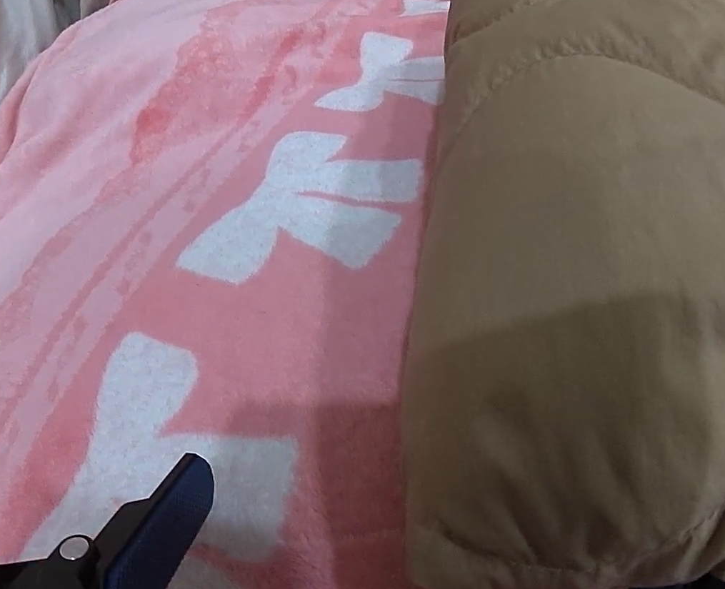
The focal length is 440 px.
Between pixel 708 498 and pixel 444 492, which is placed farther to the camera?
pixel 444 492

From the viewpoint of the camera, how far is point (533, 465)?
6.9 centimetres

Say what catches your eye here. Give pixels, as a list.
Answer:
- pink blanket (119, 258)
- tan jacket (662, 258)

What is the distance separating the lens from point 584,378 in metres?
0.064

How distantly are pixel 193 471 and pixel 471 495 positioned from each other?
6.8cm

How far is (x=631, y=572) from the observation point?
0.059 m

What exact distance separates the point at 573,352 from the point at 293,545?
0.105 m

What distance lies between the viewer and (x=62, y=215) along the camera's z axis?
0.262m

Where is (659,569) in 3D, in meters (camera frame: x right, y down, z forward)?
(0.053, 0.049, 0.054)

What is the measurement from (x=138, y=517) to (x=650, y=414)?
0.100 m

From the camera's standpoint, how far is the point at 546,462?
0.222 feet

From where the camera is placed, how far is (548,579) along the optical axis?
0.068 meters

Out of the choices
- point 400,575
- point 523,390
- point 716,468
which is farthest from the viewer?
point 400,575

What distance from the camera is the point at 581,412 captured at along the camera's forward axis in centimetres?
6.4

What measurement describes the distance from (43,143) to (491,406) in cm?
38.8

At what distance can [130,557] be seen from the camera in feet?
0.213

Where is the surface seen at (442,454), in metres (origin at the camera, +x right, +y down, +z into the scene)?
(0.016, 0.032, 0.083)
